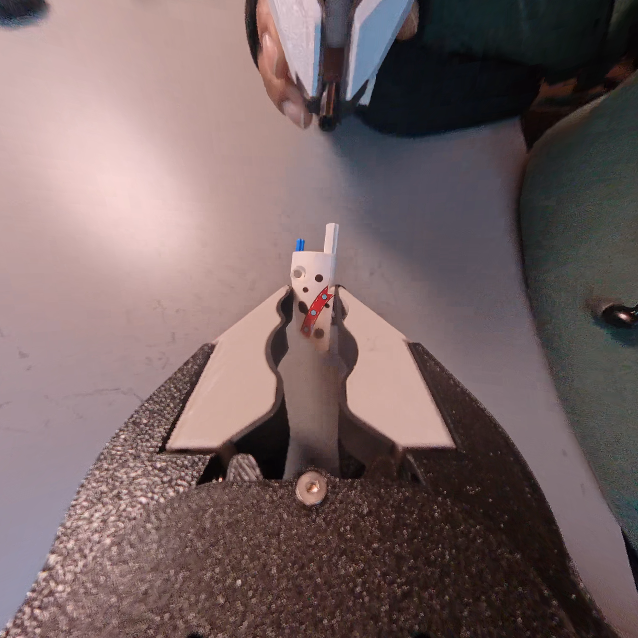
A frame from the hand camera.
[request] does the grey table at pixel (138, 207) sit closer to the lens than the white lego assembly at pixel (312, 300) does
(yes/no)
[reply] no
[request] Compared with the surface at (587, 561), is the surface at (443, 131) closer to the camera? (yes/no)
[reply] no
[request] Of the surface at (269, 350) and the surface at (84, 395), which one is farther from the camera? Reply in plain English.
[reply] I think the surface at (84, 395).
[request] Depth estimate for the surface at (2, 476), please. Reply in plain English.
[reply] It's roughly 5.2 inches from the lens.
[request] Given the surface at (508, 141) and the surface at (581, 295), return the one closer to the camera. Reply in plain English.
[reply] The closer one is the surface at (581, 295).
